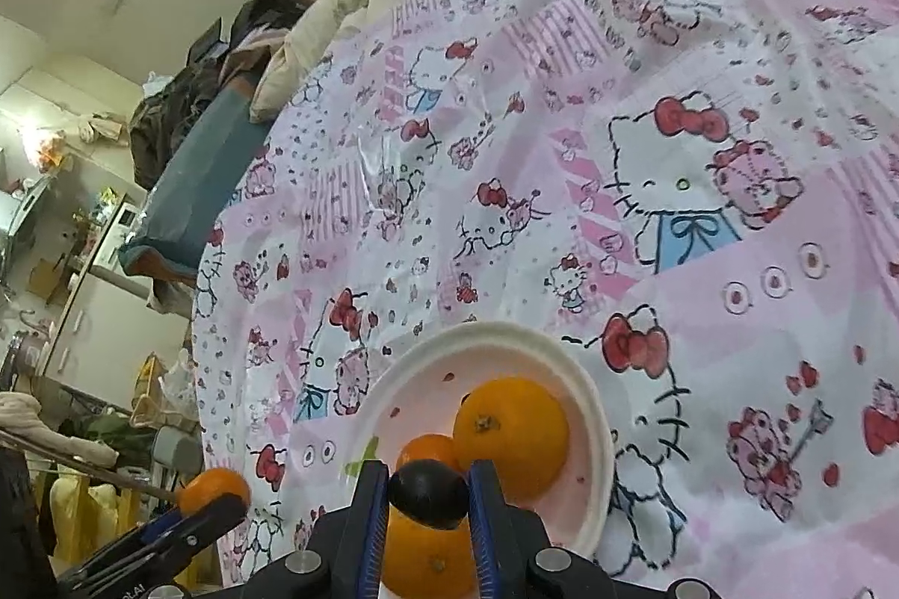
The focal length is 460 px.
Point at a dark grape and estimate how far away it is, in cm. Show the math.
Pixel: (428, 494)
Edge pixels: (416, 521), (443, 463)
Size in pixels = sqrt((443 - 416)^2 + (521 - 463)^2) = 64 px
Real size: about 1.8 cm
Depth = focal length * real size / size in pixels = 460 * 1.8 / 64 = 12.9 cm
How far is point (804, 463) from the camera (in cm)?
14.6
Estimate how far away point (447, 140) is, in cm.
40.6
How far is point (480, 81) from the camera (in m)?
0.382
